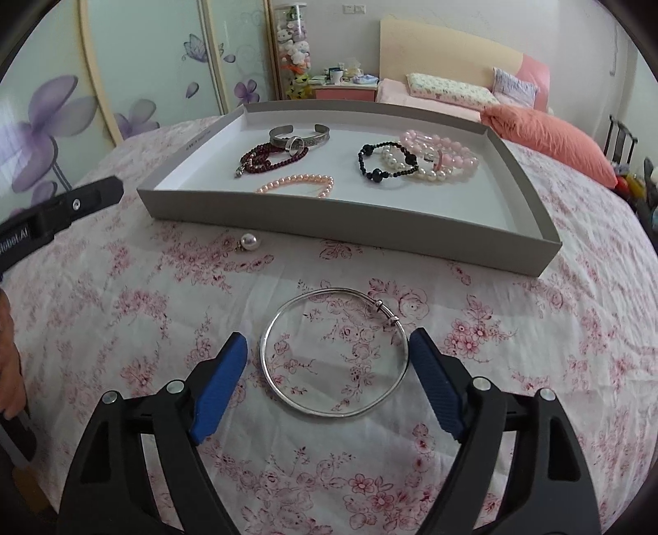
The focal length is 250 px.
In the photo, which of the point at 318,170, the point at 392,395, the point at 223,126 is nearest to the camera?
the point at 392,395

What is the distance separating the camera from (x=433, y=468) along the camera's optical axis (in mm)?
80

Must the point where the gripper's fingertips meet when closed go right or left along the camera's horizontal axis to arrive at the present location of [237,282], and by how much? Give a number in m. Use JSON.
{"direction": "left", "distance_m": 0.056}

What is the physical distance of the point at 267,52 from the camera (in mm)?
1474

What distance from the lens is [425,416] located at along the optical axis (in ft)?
0.317

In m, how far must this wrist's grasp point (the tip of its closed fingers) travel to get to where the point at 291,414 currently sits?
0.045

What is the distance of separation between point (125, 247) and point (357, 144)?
25.2 centimetres

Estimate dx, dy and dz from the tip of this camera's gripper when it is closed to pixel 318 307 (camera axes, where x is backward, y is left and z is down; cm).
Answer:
(-0.6, 0.7, -1.5)

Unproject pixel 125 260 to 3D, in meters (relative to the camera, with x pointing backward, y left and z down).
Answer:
(-0.165, 0.174, -0.006)

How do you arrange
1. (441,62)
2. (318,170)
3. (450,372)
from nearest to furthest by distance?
(450,372) < (318,170) < (441,62)

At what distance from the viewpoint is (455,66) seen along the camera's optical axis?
131.2 cm

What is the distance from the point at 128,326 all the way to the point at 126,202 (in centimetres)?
18.1

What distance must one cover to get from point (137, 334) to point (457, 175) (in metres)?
0.291

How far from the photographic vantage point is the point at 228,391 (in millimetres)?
88

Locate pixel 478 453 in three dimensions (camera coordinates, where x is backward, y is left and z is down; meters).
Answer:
(-0.042, -0.038, 0.047)

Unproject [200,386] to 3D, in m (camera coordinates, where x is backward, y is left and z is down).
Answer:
(-0.073, 0.044, 0.041)

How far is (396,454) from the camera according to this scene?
0.087 metres

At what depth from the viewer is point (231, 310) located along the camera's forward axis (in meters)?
0.136

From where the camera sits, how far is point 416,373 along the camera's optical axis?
110mm

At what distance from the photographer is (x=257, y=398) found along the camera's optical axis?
106mm

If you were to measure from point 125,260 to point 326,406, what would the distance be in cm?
19.5

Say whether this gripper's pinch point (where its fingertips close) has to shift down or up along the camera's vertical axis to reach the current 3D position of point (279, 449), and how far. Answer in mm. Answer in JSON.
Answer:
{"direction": "down", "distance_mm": 45}

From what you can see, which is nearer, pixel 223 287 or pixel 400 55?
pixel 223 287

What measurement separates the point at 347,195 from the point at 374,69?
6.851 ft

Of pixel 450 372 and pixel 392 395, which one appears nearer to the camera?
pixel 450 372

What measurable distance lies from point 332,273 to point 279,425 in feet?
0.290

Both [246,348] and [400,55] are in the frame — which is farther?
[400,55]
